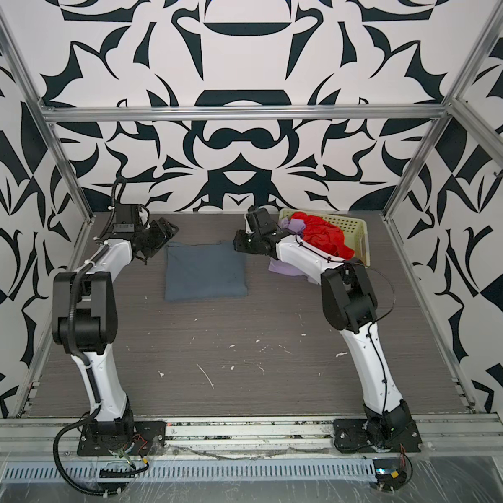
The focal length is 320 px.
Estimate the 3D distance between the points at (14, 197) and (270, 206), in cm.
85.5
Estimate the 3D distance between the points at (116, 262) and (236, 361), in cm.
44.1
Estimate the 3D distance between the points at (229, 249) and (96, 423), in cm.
63.1
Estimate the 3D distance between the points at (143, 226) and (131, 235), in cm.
13.1
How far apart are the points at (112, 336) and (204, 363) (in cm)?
37.1
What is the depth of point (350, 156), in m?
1.099
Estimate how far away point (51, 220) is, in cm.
104.1
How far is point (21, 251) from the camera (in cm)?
88.6
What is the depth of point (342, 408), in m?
0.800
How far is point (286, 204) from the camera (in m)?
1.261
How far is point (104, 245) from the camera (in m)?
0.665
